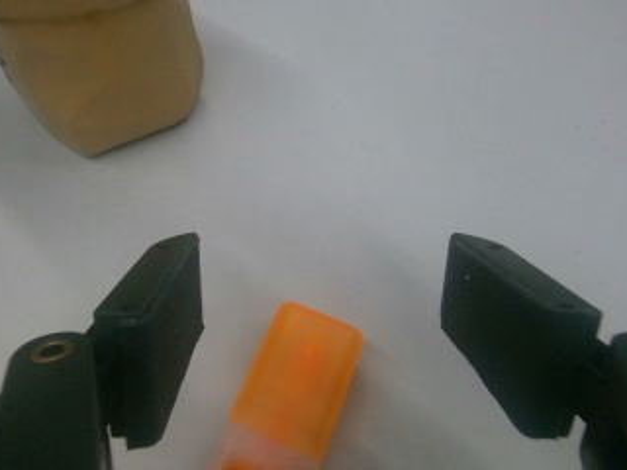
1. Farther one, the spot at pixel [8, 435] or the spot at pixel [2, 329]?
the spot at pixel [2, 329]
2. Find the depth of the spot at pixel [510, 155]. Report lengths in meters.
0.186 metres
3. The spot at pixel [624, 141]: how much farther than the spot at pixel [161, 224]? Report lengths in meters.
0.044 metres
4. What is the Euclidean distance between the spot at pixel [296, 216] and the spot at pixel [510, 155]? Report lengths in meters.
0.096 metres
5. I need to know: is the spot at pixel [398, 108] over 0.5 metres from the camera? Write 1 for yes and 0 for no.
0
